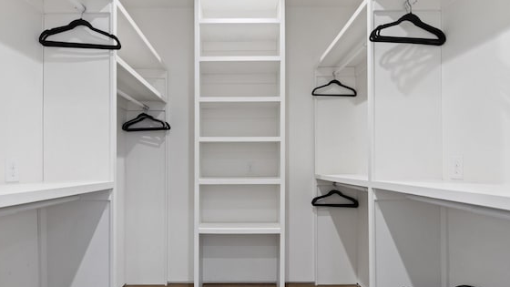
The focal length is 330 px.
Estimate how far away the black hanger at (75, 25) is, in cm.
154.6
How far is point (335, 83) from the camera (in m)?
2.818
